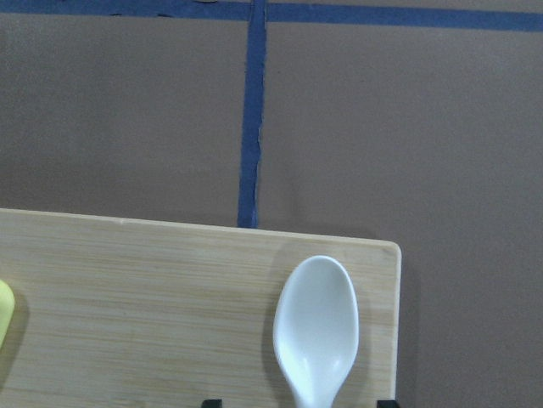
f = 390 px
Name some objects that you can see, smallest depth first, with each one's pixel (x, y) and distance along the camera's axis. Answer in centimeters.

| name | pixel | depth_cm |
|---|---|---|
| white spoon | [316, 329] | 15.6 |
| yellow object | [7, 297] | 16.2 |
| wooden cutting board | [109, 312] | 16.7 |
| blue tape | [256, 40] | 19.6 |
| blue tape | [293, 13] | 19.7 |

